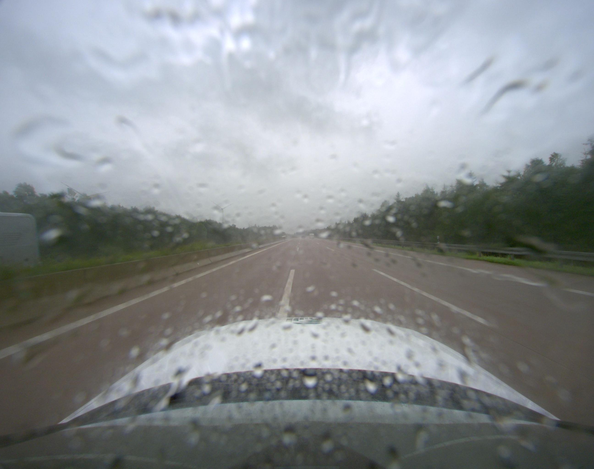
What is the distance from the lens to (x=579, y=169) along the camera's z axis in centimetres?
2015

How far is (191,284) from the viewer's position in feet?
23.6

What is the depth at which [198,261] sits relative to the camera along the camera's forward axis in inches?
431

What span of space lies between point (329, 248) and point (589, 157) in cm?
2454

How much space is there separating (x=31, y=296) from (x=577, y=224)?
3454 centimetres

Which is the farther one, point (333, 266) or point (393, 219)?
point (393, 219)

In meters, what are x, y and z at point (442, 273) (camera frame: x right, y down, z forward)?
(5.20, 1.46, 8.18)

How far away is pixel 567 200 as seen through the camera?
21853mm

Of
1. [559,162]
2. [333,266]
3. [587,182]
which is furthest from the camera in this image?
[559,162]

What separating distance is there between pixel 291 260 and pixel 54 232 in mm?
10432

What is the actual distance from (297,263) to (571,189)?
2808 cm

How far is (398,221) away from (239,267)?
53161mm

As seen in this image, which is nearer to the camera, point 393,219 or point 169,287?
point 169,287

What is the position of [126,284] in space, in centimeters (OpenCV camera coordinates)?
(-506, 147, 645)

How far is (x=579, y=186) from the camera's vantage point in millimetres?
20081

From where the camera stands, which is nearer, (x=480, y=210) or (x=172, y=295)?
(x=172, y=295)

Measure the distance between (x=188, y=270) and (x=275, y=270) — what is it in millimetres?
3808

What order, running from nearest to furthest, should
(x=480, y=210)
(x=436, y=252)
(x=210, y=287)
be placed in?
(x=210, y=287) → (x=436, y=252) → (x=480, y=210)

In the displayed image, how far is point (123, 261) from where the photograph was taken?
6.69 m

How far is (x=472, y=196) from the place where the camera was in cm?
3269

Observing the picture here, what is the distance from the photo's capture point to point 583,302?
4.69 m

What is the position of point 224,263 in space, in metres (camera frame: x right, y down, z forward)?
(-4.08, 1.60, 11.85)

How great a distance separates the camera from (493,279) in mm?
7282
